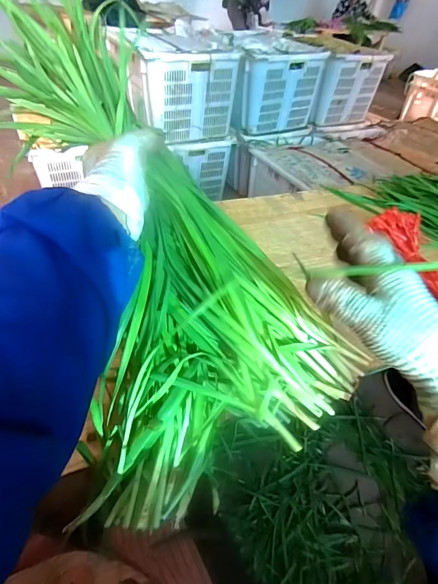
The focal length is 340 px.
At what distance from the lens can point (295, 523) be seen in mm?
846

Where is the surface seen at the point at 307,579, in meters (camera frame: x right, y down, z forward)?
(0.196, 0.638, 0.752)

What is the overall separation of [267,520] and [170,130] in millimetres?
1553

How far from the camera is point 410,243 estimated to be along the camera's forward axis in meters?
0.603

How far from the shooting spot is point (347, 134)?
2115 millimetres

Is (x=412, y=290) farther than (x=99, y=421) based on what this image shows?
No

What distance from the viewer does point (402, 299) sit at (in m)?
0.238

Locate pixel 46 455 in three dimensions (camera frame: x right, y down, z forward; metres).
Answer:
(-0.098, 0.093, 0.192)

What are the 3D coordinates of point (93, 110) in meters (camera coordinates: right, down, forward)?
(-0.125, -0.179, 0.335)

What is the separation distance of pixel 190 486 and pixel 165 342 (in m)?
0.124

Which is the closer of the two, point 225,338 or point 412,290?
point 412,290

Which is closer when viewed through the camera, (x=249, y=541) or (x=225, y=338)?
(x=225, y=338)

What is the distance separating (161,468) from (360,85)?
2.326m

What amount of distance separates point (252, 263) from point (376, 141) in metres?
2.107

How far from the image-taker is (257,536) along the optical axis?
2.619ft

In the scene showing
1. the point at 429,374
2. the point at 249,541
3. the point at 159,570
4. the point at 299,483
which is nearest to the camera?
the point at 429,374

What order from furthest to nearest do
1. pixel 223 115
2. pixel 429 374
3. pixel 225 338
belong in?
1. pixel 223 115
2. pixel 225 338
3. pixel 429 374

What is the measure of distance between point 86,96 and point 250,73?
157.6cm

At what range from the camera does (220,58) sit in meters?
1.444

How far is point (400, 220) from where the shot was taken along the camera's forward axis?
61.8cm

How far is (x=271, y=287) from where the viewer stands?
0.329 m

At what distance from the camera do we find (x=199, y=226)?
337mm

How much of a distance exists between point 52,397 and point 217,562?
387 mm
